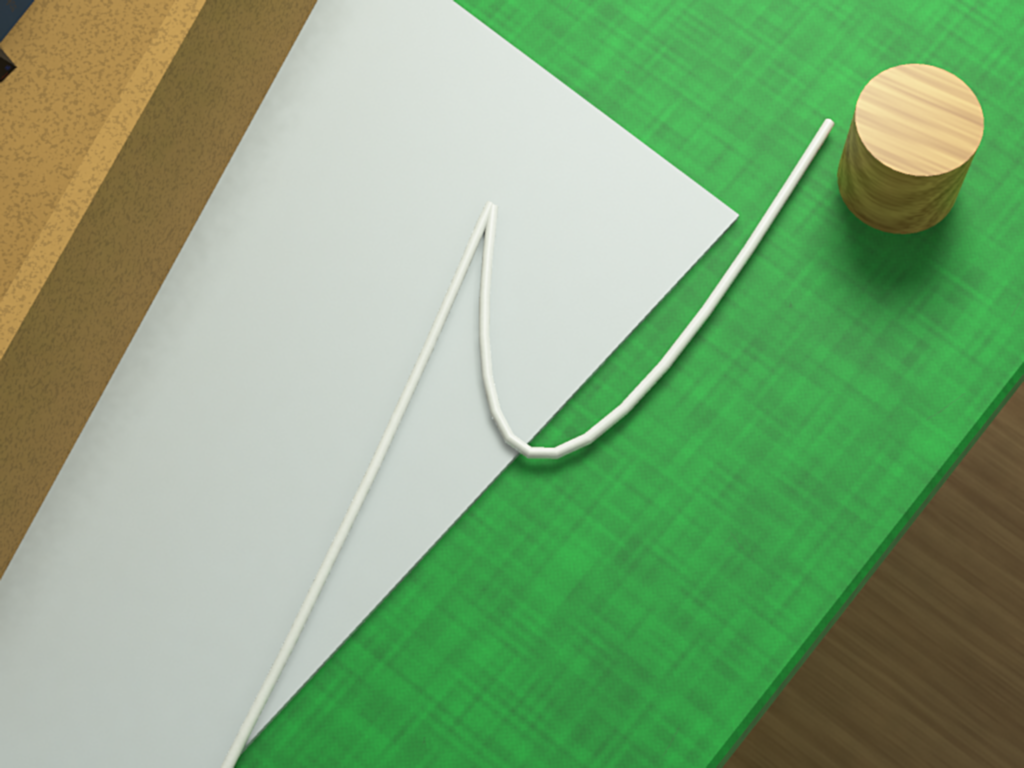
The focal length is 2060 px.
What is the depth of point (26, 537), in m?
0.565
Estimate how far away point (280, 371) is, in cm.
58.4
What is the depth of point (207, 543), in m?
0.564
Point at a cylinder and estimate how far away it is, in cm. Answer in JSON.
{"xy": [909, 148], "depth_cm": 57.3}
